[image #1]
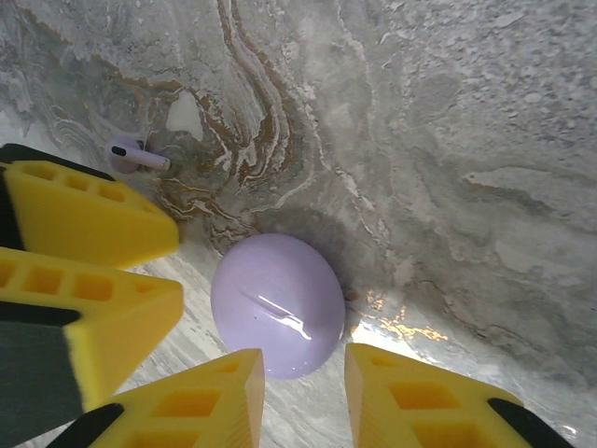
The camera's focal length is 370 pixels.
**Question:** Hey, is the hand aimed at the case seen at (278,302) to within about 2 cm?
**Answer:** yes

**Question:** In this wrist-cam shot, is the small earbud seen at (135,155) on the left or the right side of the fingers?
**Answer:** left

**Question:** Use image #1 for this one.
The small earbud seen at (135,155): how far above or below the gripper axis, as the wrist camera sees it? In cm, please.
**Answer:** up 3.2 cm

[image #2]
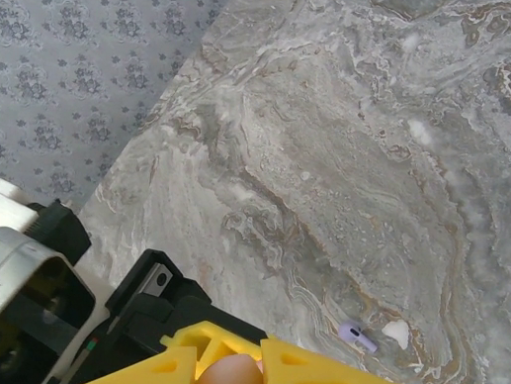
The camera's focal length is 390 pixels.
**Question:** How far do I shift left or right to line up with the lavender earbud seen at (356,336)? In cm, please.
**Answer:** right 10.2 cm

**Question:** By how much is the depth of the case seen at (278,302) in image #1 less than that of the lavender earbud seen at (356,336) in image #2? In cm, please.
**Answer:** 19.4 cm

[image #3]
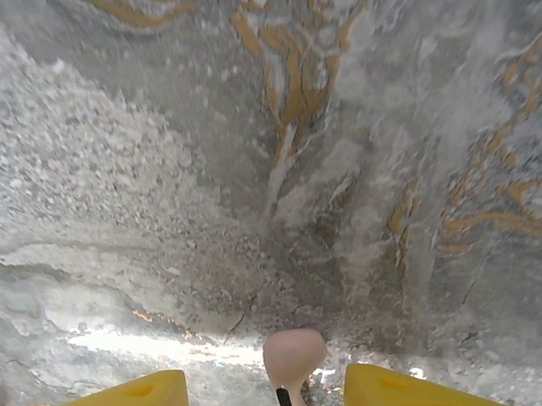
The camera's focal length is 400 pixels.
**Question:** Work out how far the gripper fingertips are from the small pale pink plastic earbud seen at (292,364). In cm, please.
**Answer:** 1.1 cm

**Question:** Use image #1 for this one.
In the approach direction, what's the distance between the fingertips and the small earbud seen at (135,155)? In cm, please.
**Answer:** 8.1 cm

